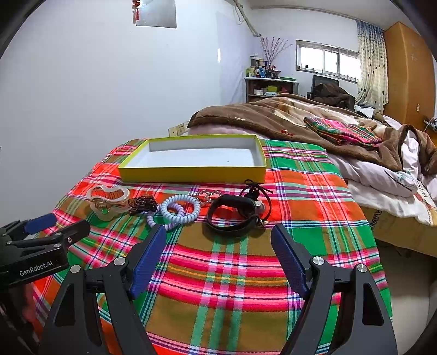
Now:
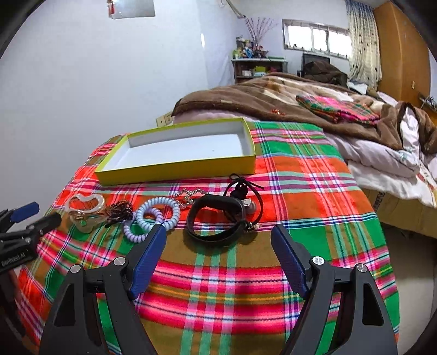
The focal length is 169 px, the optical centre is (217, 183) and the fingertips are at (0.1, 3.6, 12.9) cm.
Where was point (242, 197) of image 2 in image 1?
[254, 199]
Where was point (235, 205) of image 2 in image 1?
[249, 204]
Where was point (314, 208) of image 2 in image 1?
[313, 213]
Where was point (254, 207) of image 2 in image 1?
[264, 208]
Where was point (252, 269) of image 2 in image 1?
[261, 257]
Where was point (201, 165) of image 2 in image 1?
[218, 171]
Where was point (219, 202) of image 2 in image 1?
[234, 201]
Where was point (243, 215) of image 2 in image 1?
[255, 212]
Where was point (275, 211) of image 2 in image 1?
[280, 213]
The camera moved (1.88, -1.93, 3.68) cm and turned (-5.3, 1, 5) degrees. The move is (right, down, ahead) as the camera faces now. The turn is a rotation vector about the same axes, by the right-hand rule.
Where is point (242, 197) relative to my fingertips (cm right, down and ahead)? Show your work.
Same point in image 1: (254, 199)
Lens distortion: small
With the camera's turn undone = (254, 199) rotated by (5.3, -1, -5) degrees = (251, 180)
Parallax in y = 180 − 197 = -17 px
Pixels from centre = 180 − 183 = -3 px
Depth = (focal length × move down − pixels from centre × move ahead) / parallax = (169 × (-1.93) − (-3) × 3.68) / (-17) = (-326.17 − (-11.04)) / (-17) = -315.13 / (-17) = 18.5 cm
Right of the camera = (x − centre x) × depth / focal length = (242 − 217) × 18.5 / 169 = 2.7 cm
Down from the camera = (y − centre y) × depth / focal length = (197 − 183) × 18.5 / 169 = 1.5 cm
Offset = (right, down, depth) − fingertips = (2.7, 1.5, 18.5) − (0.1, 3.6, 12.9) = (2.6, -2.1, 5.6) cm
Would the fingertips close on that exact spot? no
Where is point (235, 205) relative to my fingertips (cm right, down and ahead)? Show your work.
Same point in image 1: (249, 204)
Lens distortion: small
With the camera's turn undone = (249, 204) rotated by (5.3, -1, -5) degrees = (247, 186)
Parallax in y = 186 − 205 = -19 px
Pixels from centre = 186 − 183 = 3 px
Depth = (focal length × move down − pixels from centre × move ahead) / parallax = (169 × (-1.93) − 3 × 3.68) / (-19) = (-326.17 − 11.04) / (-19) = -337.21 / (-19) = 17.7 cm
Right of the camera = (x − centre x) × depth / focal length = (235 − 217) × 17.7 / 169 = 1.9 cm
Down from the camera = (y − centre y) × depth / focal length = (205 − 183) × 17.7 / 169 = 2.3 cm
Offset = (right, down, depth) − fingertips = (1.9, 2.3, 17.7) − (0.1, 3.6, 12.9) = (1.8, -1.3, 4.8) cm
Would the fingertips close on that exact spot? no
